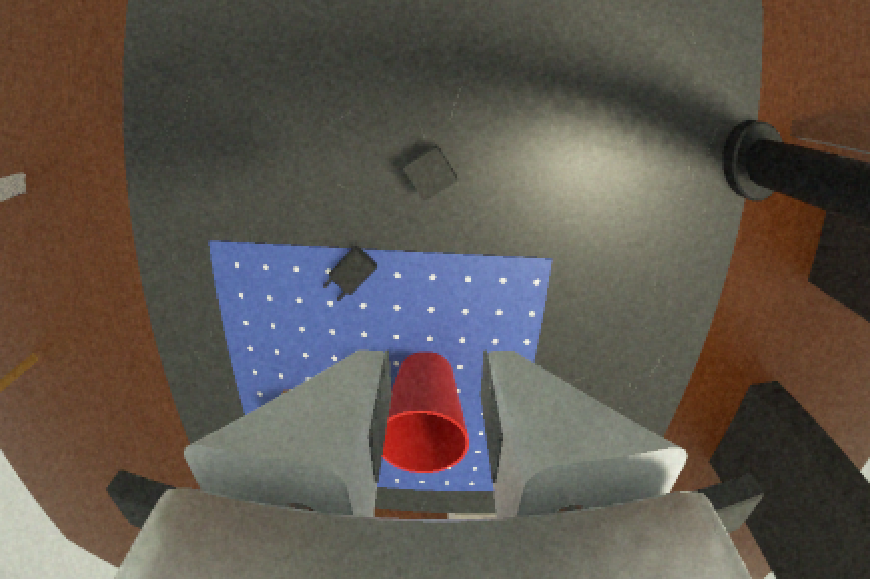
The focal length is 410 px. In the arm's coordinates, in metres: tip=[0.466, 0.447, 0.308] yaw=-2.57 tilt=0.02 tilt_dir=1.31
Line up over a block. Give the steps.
Block: pixel (429, 173)
Where the gripper would land: (440, 180)
Error right in the picture: about -0.008 m
Error up in the picture: about 0.006 m
Picture right, in the arm's axes = (cos(yaw), sin(yaw)) = (cos(-2.57), sin(-2.57)) = (-0.841, -0.541)
Picture up, in the arm's axes = (-sin(yaw), cos(yaw)) = (0.541, -0.841)
Move = error right * picture right + error up * picture up = -0.008 * (-0.841, -0.541) + 0.006 * (0.541, -0.841) = (0.010, -0.001) m
Target = tip + move = (0.466, 0.447) + (0.010, -0.001) = (0.476, 0.446) m
Length of the move = sqrt(0.010^2 + (-0.001)^2) = 0.010 m
Already lined up (within 0.02 m)? 0.010 < 0.02, so yes
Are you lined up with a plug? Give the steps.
Plug: pixel (351, 271)
Where the gripper would land: (440, 180)
Error right in the picture: about -0.085 m
Error up in the picture: about -0.092 m
Picture right, in the arm's axes = (cos(yaw), sin(yaw)) = (cos(-2.57), sin(-2.57)) = (-0.841, -0.541)
Picture up, in the arm's axes = (-sin(yaw), cos(yaw)) = (0.541, -0.841)
Move = error right * picture right + error up * picture up = -0.085 * (-0.841, -0.541) + (-0.092) * (0.541, -0.841) = (0.022, 0.123) m
Target = tip + move = (0.466, 0.447) + (0.022, 0.123) = (0.488, 0.570) m
Length of the move = sqrt(0.022^2 + 0.123^2) = 0.125 m
Lined up (within 0.02 m)? 0.125 >= 0.02, so no
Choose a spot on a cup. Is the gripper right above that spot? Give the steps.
Cup: pixel (425, 431)
Where the gripper would land: (440, 180)
Error right in the picture: about -0.012 m
Error up in the picture: about -0.256 m
Picture right, in the arm's axes = (cos(yaw), sin(yaw)) = (cos(-2.57), sin(-2.57)) = (-0.841, -0.541)
Picture up, in the arm's axes = (-sin(yaw), cos(yaw)) = (0.541, -0.841)
Move = error right * picture right + error up * picture up = -0.012 * (-0.841, -0.541) + (-0.256) * (0.541, -0.841) = (-0.128, 0.222) m
Target = tip + move = (0.466, 0.447) + (-0.128, 0.222) = (0.338, 0.669) m
Length of the move = sqrt((-0.128)^2 + 0.222^2) = 0.256 m
Lined up (within 0.02 m)? 0.256 >= 0.02, so no
